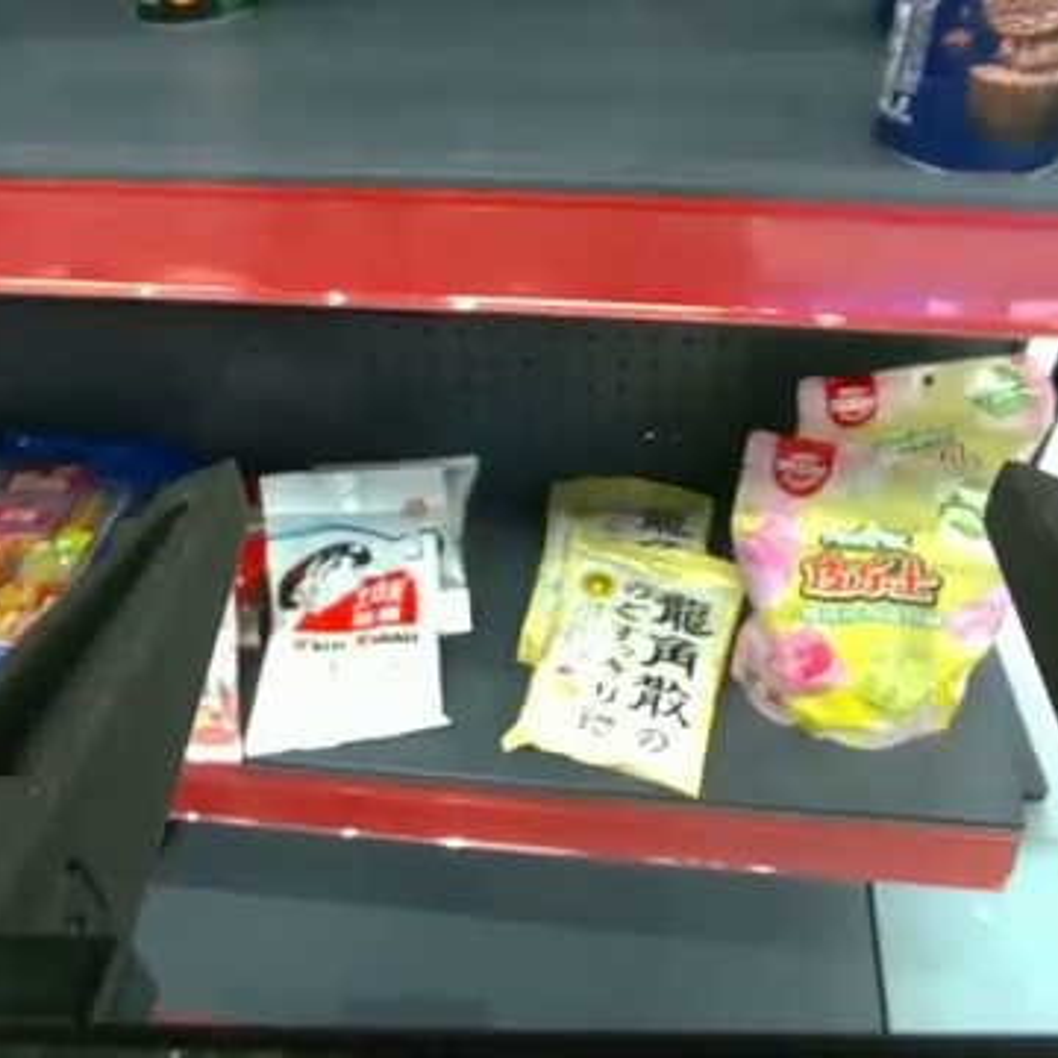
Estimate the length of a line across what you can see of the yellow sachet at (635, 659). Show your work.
Real size ≈ 11.9 cm
Opposite edges: (553, 638), (718, 680)
Size in pixels = √((718 − 553)² + (680 − 638)²) = 170 px
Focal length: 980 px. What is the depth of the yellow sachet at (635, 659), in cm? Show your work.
Depth = focal length × real size / size in pixels = 980 × 11.9 / 170 = 68.6 cm
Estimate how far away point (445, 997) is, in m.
0.959
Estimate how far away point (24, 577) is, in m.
0.741
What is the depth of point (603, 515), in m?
0.789
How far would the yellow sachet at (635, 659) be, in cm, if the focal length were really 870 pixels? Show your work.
Depth = focal length × real size / size in pixels = 870 × 11.9 / 170 = 60.9 cm
